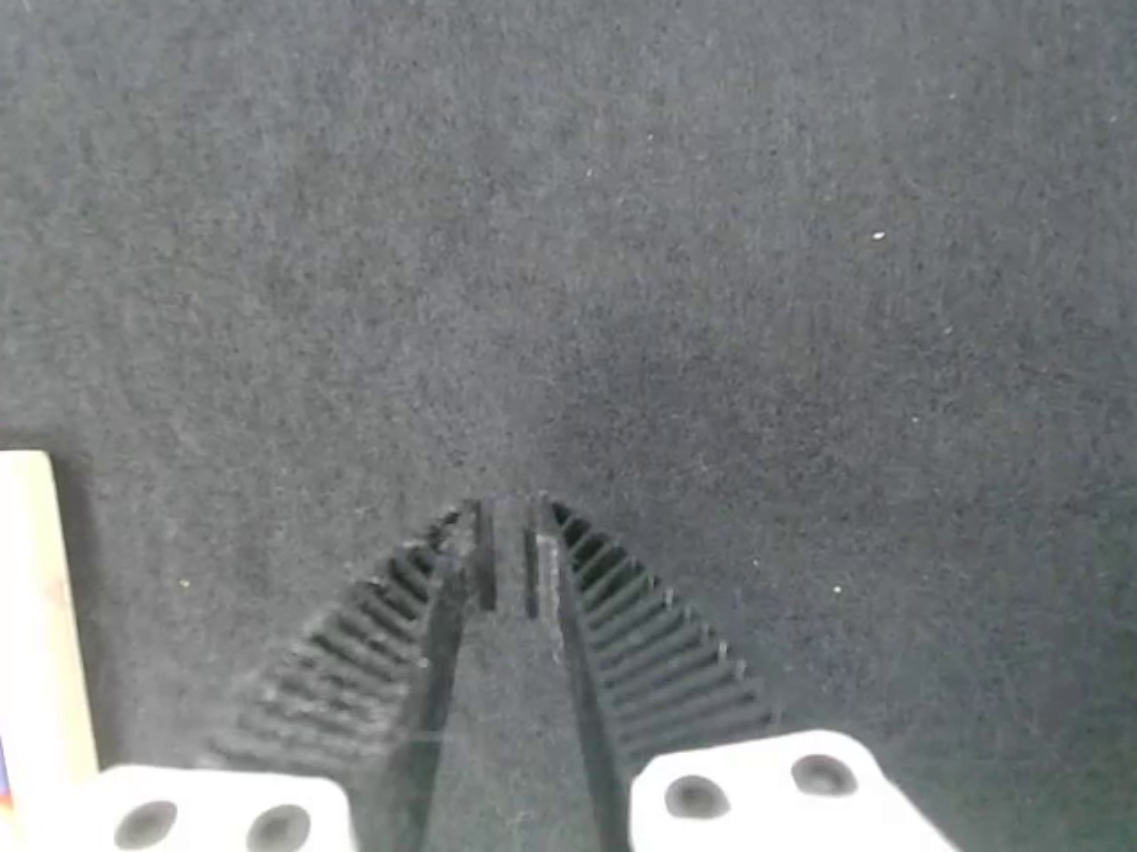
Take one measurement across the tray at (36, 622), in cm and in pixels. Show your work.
Real size ≈ 5.7 cm
Edge pixels: (49, 460), (49, 788)
Apparent size = 788 − 460 = 328 px
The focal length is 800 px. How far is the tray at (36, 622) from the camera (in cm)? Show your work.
Depth = focal length × real size ÷ apparent size = 800 × 5.7 ÷ 328 = 13.9 cm
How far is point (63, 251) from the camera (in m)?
0.138
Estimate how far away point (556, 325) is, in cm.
13.8
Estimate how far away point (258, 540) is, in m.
0.143
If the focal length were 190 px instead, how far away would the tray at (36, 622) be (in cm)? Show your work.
Depth = focal length × real size ÷ apparent size = 190 × 5.7 ÷ 328 = 3.3 cm
